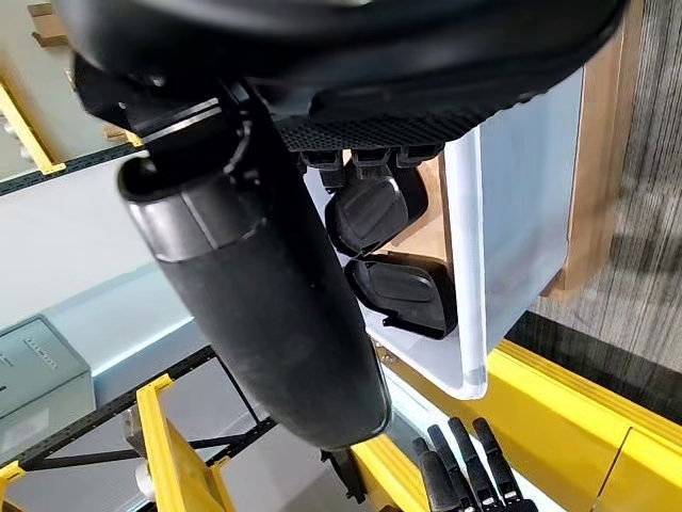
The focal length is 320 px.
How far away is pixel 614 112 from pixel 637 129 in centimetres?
4.5

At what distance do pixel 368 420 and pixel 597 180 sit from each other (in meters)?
0.668

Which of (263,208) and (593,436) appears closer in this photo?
(263,208)

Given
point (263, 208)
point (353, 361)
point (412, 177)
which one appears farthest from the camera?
point (412, 177)

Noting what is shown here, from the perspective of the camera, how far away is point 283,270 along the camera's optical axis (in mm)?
66

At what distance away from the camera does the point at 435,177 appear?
44.8 cm

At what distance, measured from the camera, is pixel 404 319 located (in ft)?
1.935

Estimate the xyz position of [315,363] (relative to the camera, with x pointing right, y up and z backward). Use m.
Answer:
(-0.006, -0.024, -0.078)

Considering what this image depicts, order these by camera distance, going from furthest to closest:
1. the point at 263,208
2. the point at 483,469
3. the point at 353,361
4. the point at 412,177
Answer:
the point at 412,177 → the point at 483,469 → the point at 353,361 → the point at 263,208

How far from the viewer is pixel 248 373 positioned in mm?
78

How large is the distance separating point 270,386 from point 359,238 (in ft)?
1.595

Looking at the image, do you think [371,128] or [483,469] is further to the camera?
[483,469]

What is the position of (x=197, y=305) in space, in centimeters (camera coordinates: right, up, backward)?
(-3.1, -0.9, -6.8)

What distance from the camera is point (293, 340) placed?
0.073 m

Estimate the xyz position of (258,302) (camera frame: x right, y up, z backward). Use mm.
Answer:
(-17, -8, -67)

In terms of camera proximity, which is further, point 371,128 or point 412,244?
point 412,244

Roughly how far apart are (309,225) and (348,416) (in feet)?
0.180

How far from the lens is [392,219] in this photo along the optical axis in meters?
0.489

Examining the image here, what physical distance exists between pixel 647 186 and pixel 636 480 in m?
0.527

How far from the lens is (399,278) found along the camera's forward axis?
1.800 ft

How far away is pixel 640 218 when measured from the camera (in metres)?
0.565

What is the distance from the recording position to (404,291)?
21.59 inches

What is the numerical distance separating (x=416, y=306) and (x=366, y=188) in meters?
0.213
